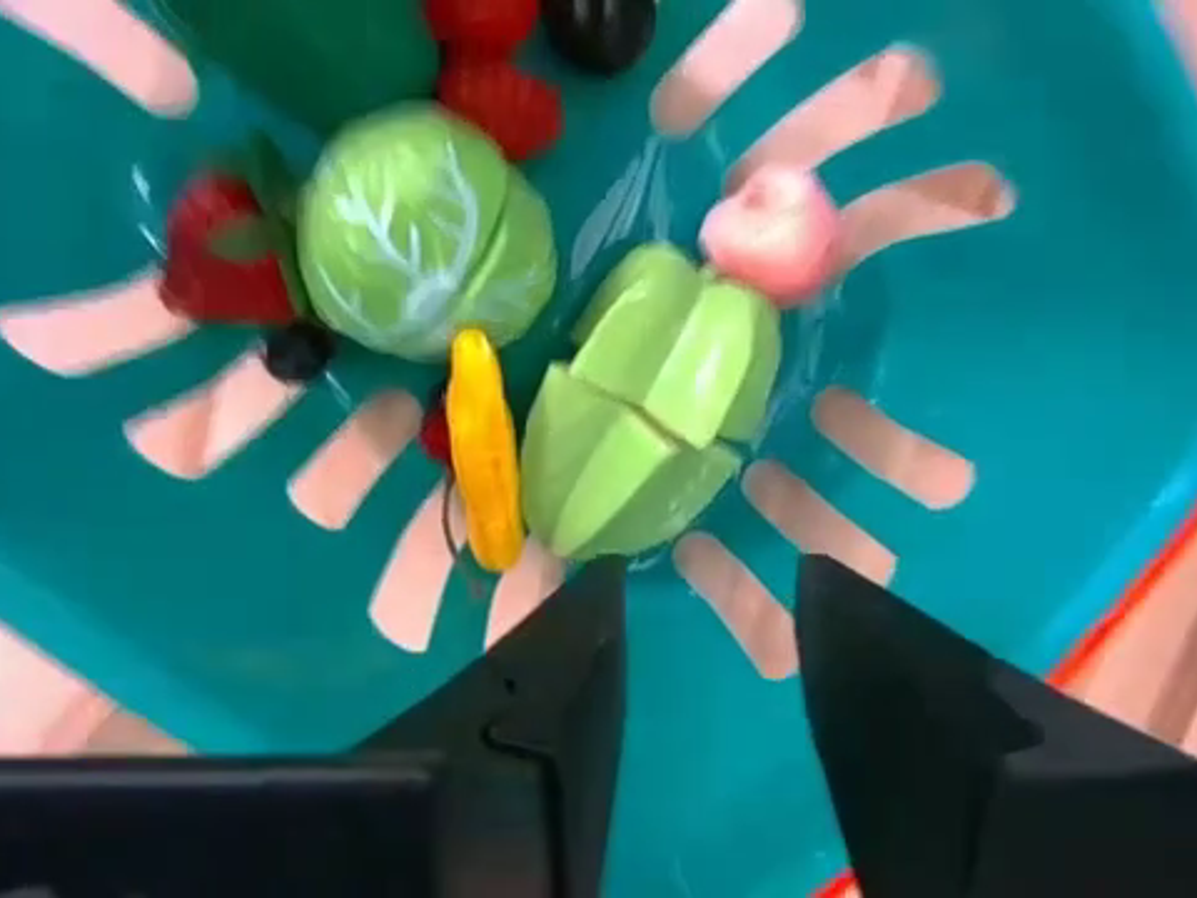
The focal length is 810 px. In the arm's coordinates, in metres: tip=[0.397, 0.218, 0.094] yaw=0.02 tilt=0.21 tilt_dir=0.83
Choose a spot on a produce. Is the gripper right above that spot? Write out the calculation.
Produce: pixel (684, 362)
Spot straight below the gripper: (659, 490)
Offset right in the picture: about 0.006 m
Offset up in the picture: about 0.026 m
Picture right, in the arm's axes = (cos(yaw), sin(yaw)) = (cos(0.02), sin(0.02)) = (1.000, 0.020)
Picture up, in the arm's axes = (-sin(yaw), cos(yaw)) = (-0.020, 1.000)
Move = offset right * picture right + offset up * picture up = 0.006 * (1.000, 0.020) + 0.026 * (-0.020, 1.000) = (0.005, 0.026) m
Goal = tip + move = (0.397, 0.218) + (0.005, 0.026) = (0.402, 0.244) m
Length of the move = sqrt(0.005^2 + 0.026^2) = 0.026 m
Lined up (within 0.02 m)? 0.026 >= 0.02, so no
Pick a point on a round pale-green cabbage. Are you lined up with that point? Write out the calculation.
Round pale-green cabbage: pixel (425, 230)
Spot straight below the gripper: (659, 490)
Offset right in the picture: about -0.043 m
Offset up in the picture: about 0.052 m
Picture right, in the arm's axes = (cos(yaw), sin(yaw)) = (cos(0.02), sin(0.02)) = (1.000, 0.020)
Picture up, in the arm's axes = (-sin(yaw), cos(yaw)) = (-0.020, 1.000)
Move = offset right * picture right + offset up * picture up = -0.043 * (1.000, 0.020) + 0.052 * (-0.020, 1.000) = (-0.044, 0.051) m
Goal = tip + move = (0.397, 0.218) + (-0.044, 0.051) = (0.353, 0.269) m
Length of the move = sqrt((-0.044)^2 + 0.051^2) = 0.067 m
Lined up (within 0.02 m)? 0.067 >= 0.02, so no
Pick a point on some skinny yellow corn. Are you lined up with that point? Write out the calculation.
Skinny yellow corn: pixel (485, 450)
Spot straight below the gripper: (659, 490)
Offset right in the picture: about -0.035 m
Offset up in the picture: about 0.009 m
Picture right, in the arm's axes = (cos(yaw), sin(yaw)) = (cos(0.02), sin(0.02)) = (1.000, 0.020)
Picture up, in the arm's axes = (-sin(yaw), cos(yaw)) = (-0.020, 1.000)
Move = offset right * picture right + offset up * picture up = -0.035 * (1.000, 0.020) + 0.009 * (-0.020, 1.000) = (-0.035, 0.008) m
Goal = tip + move = (0.397, 0.218) + (-0.035, 0.008) = (0.362, 0.226) m
Length of the move = sqrt((-0.035)^2 + 0.008^2) = 0.036 m
Lined up (within 0.02 m)? 0.036 >= 0.02, so no
